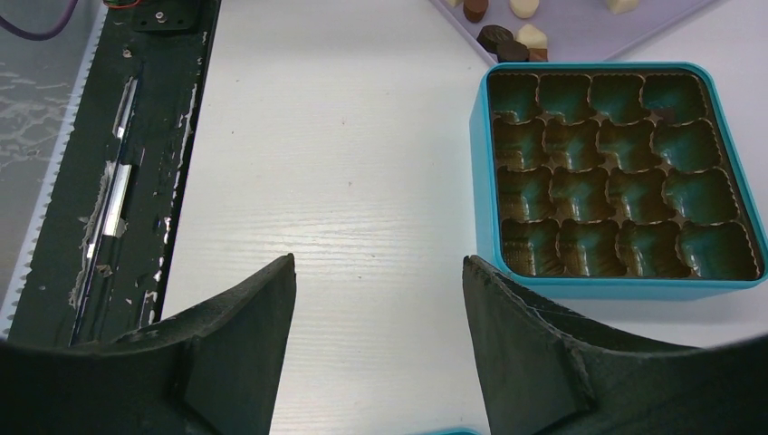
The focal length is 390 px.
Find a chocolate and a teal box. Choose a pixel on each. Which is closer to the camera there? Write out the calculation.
Chocolate: pixel (494, 35), depth: about 38.4 cm
Teal box: pixel (617, 217), depth: about 28.4 cm
Depths: 28.4 < 38.4
Closer: teal box
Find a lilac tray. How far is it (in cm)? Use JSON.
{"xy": [590, 33], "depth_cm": 39.8}
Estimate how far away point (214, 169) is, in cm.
36.0
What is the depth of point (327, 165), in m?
0.36
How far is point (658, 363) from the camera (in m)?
0.04
